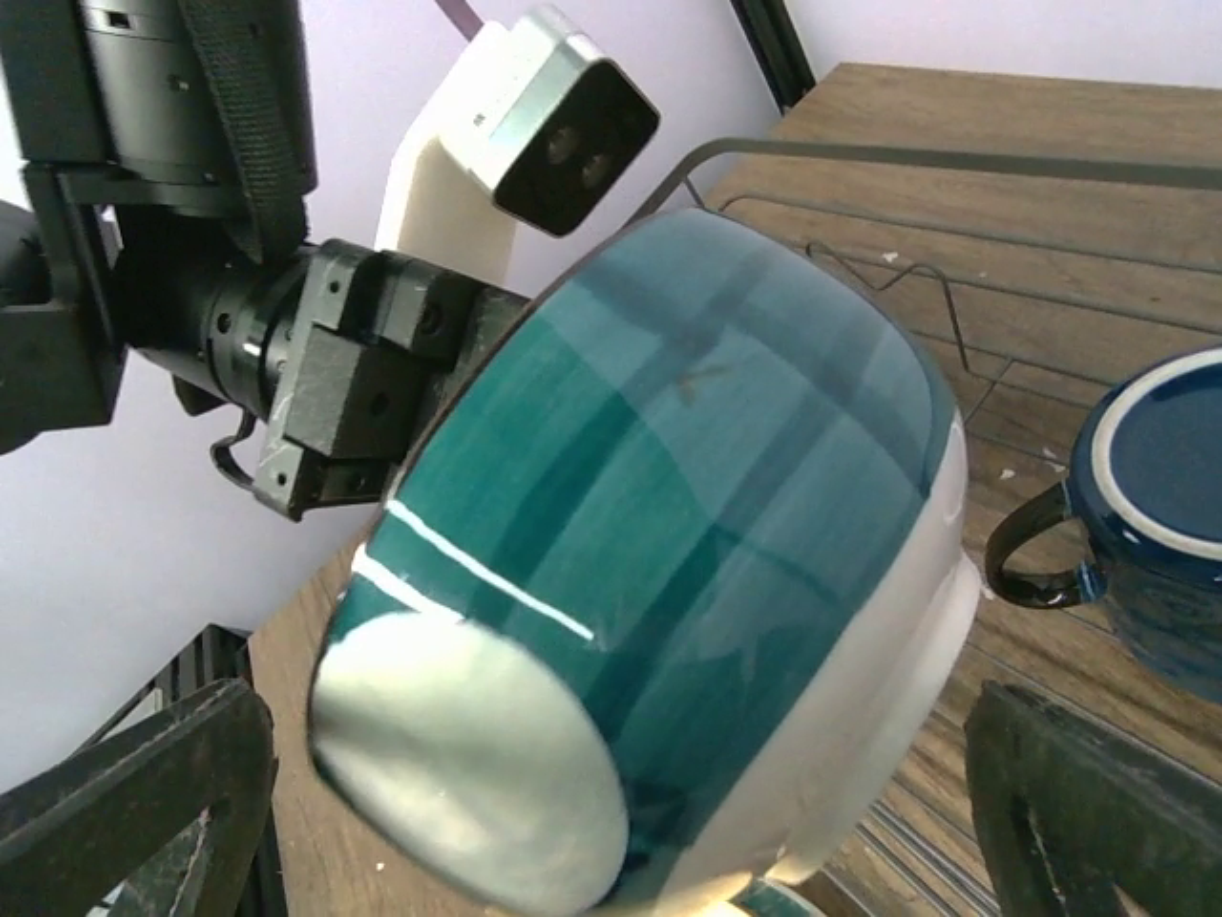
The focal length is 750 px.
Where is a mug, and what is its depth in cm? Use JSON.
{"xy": [652, 621], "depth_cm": 7.6}
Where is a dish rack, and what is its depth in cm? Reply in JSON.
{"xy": [913, 839], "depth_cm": 28.3}
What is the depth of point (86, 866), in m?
0.06
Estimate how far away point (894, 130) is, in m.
0.54
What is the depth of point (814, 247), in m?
0.51
